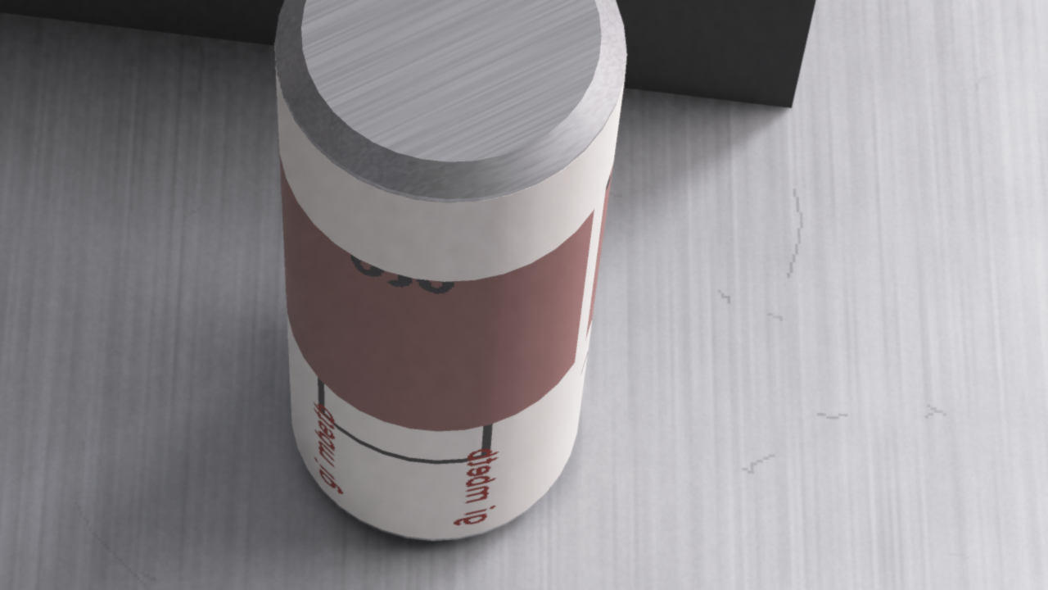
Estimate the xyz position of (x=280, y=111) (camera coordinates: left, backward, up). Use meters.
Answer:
(0.037, -0.497, 0.028)

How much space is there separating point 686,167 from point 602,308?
0.04m

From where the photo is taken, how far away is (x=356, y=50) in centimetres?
48.7

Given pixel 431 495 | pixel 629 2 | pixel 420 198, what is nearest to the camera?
pixel 420 198

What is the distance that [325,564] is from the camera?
59.3cm

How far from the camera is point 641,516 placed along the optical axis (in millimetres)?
600

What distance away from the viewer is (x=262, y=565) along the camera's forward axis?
59.3cm

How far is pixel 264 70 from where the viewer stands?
0.64 meters

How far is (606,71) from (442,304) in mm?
48

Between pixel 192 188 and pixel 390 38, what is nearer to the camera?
pixel 390 38

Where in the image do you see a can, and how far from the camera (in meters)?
[443,247], 0.493 meters

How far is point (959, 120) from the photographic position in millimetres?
643

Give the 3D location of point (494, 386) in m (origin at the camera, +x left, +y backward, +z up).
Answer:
(0.005, -0.539, -0.015)

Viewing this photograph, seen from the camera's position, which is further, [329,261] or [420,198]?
[329,261]

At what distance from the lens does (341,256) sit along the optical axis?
1.665ft

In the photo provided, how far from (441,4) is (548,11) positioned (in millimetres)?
16

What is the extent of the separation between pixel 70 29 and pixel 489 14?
175mm

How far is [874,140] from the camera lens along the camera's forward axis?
64.0cm
